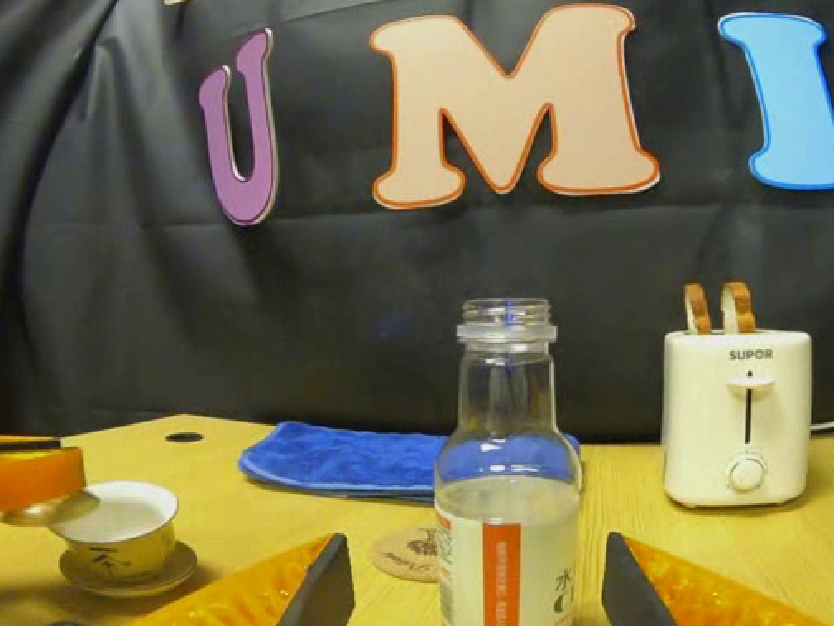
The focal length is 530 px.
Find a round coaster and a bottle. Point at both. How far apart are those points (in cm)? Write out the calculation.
Round coaster: at (402, 552), depth ~ 32.7 cm
Bottle: at (507, 461), depth ~ 18.6 cm
Difference across the image ~ 14.2 cm
Depth difference = 32.7 - 18.6 = 14.1 cm
Total distance = sqrt(difference across the image**2 + depth difference**2) = sqrt(14.2**2 + 14.1**2) = 20.0 cm
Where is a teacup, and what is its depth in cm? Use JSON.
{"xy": [124, 539], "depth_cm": 21.2}
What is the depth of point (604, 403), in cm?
62.6
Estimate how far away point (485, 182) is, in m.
0.64
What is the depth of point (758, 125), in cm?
54.7
